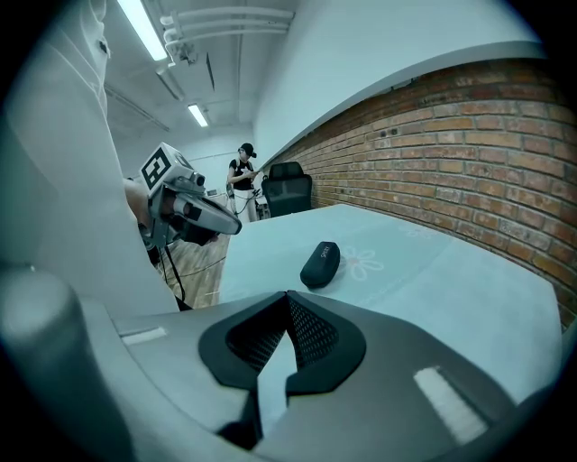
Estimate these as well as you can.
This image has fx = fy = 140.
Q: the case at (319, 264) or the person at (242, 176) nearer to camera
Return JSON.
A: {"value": "case"}
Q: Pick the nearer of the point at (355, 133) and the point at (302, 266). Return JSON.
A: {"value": "point at (302, 266)"}
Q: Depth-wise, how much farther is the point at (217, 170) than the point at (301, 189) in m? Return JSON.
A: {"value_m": 2.47}
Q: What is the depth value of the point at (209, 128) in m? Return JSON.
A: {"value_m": 3.40}
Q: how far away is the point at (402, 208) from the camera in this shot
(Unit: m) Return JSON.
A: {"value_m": 0.59}
